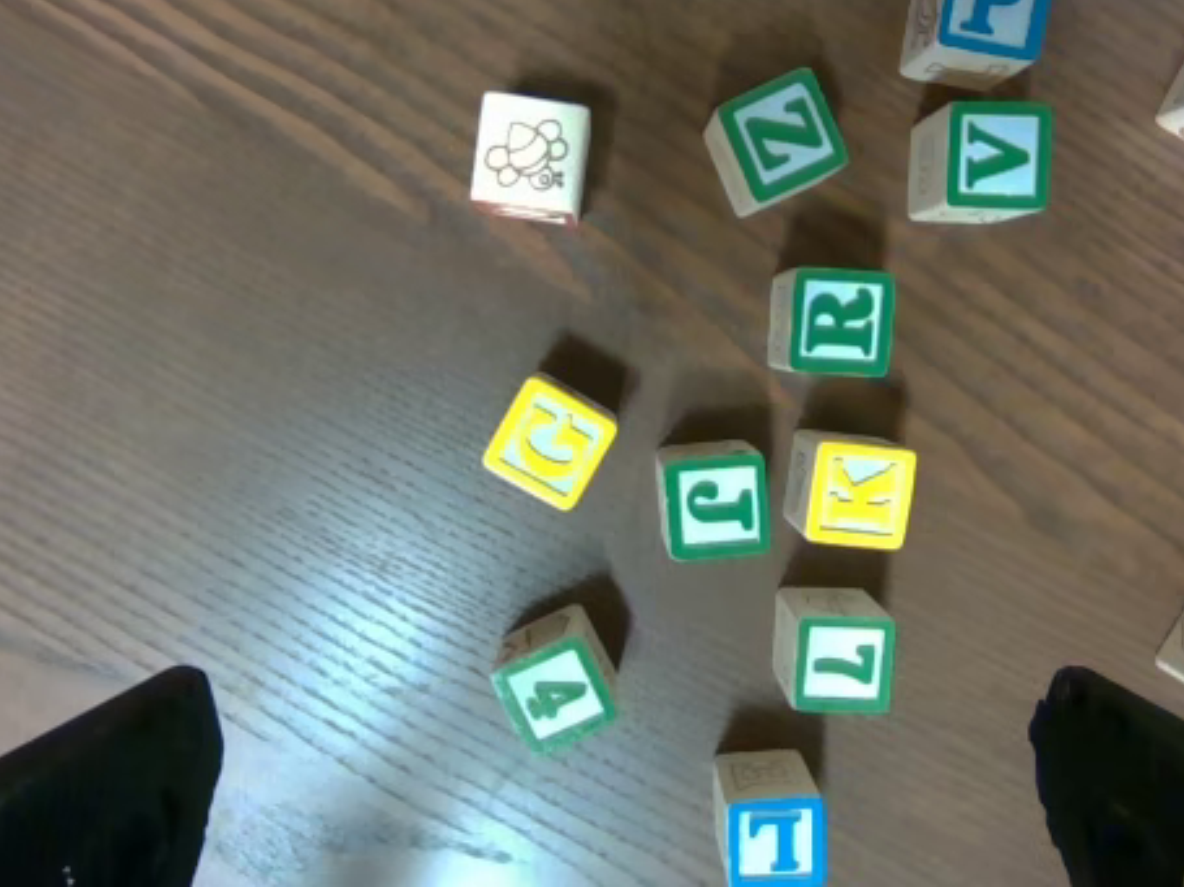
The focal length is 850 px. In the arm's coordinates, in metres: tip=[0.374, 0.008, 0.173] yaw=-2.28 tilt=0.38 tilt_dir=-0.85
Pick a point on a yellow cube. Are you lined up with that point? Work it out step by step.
Yellow cube: at (552, 435)
Going straight down, the gripper lands at: (587, 494)
Error right in the picture ~ -0.010 m
Error up in the picture ~ 0.018 m
Picture right, in the arm's axes = (cos(yaw), sin(yaw)) = (cos(-2.28), sin(-2.28)) = (-0.651, -0.759)
Picture up, in the arm's axes = (-sin(yaw), cos(yaw)) = (0.759, -0.651)
Move = error right * picture right + error up * picture up = -0.010 * (-0.651, -0.759) + 0.018 * (0.759, -0.651) = (0.020, -0.004) m
Target = tip + move = (0.374, 0.008) + (0.020, -0.004) = (0.394, 0.004) m
Length of the move = sqrt(0.020**2 + (-0.004)**2) = 0.02040 m
Lined up (within 0.02 m)? 0.02040 >= 0.02, so no
